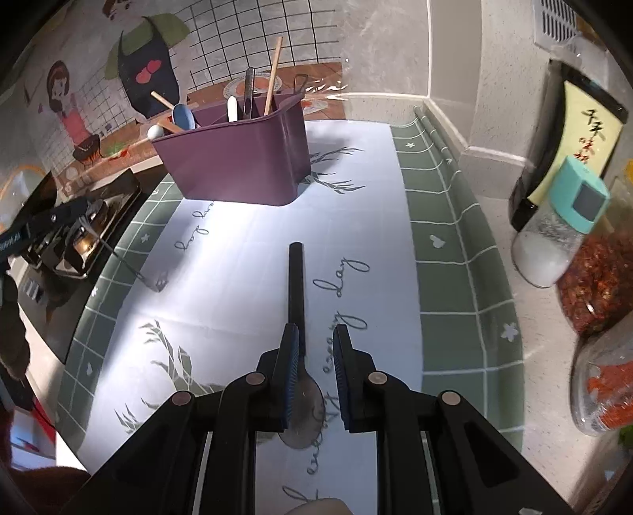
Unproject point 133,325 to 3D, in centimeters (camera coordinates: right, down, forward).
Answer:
(-18.7, 5.8, 19.4)

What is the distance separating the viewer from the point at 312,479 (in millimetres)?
112

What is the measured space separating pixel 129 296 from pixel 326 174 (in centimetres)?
27.7

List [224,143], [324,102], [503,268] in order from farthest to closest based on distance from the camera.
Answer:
1. [324,102]
2. [224,143]
3. [503,268]

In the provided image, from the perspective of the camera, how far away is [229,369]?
16.2cm

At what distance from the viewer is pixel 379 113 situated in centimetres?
34.8

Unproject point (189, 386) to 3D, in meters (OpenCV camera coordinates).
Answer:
(-0.099, 0.091, 0.156)

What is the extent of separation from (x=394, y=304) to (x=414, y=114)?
351mm

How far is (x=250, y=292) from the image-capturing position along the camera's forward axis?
0.200 metres

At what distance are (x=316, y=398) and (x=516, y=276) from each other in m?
0.205

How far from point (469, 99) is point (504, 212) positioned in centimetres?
13.5

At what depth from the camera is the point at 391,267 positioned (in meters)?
0.196

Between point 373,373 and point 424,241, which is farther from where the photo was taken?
point 424,241

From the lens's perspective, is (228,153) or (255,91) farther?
(255,91)

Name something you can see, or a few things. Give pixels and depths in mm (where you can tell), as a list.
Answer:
- salt shaker [554, 238]
- black-handled spoon [297, 285]: 197 mm

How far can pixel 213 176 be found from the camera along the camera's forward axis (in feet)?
0.812

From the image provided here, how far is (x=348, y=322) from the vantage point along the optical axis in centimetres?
17.3

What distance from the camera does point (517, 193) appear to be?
0.195 meters
